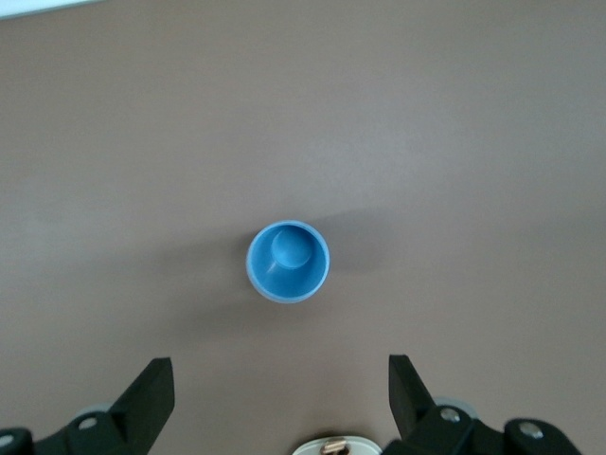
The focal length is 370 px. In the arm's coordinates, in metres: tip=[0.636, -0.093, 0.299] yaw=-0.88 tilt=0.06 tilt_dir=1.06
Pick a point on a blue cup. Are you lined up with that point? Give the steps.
Blue cup: pixel (289, 258)
Where the gripper would land: (299, 261)
Offset right in the picture ≈ -0.012 m
Offset up in the picture ≈ 0.004 m
Picture right, in the arm's axes = (cos(yaw), sin(yaw)) = (cos(-0.88), sin(-0.88)) = (0.637, -0.771)
Picture up, in the arm's axes = (-sin(yaw), cos(yaw)) = (0.771, 0.637)
Move = offset right · picture right + offset up · picture up = -0.012 · (0.637, -0.771) + 0.004 · (0.771, 0.637) = (-0.005, 0.012) m
New position = tip + move = (0.636, -0.093) + (-0.005, 0.012) = (0.631, -0.081) m
Length of the move = √((-0.005)² + 0.012²) = 0.013 m
Lined up (within 0.02 m)? 0.013 < 0.02, so yes
